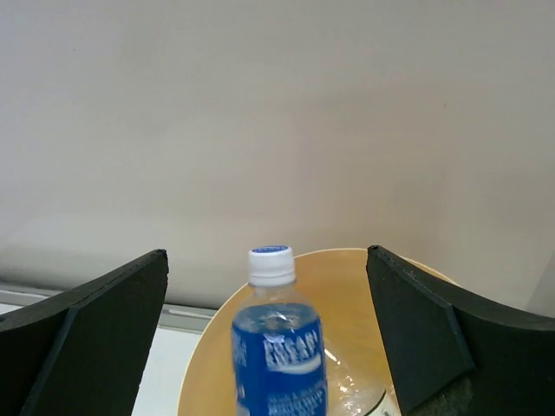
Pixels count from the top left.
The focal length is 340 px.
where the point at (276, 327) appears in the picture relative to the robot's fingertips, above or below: below
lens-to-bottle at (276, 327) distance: 0.201 metres
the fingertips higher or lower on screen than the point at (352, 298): higher
